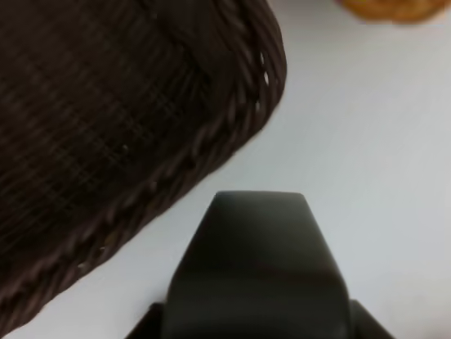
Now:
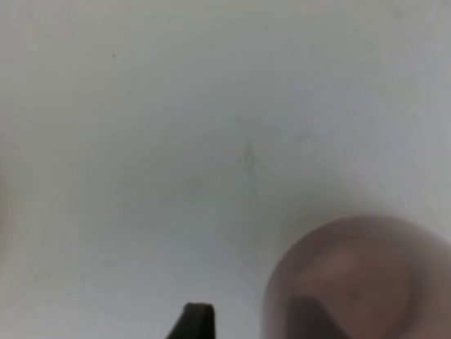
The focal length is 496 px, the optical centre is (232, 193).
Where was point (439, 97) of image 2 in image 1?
out of view
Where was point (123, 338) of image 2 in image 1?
out of view
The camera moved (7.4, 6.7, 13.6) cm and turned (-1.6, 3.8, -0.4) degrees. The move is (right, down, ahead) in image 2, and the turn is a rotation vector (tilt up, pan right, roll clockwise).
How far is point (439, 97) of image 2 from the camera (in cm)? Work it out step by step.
Same point in image 1: out of view, so can't triangulate
Depth ≈ 17.3 cm
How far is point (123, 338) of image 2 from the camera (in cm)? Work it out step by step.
Same point in image 1: out of view, so can't triangulate
Depth ≈ 19.9 cm
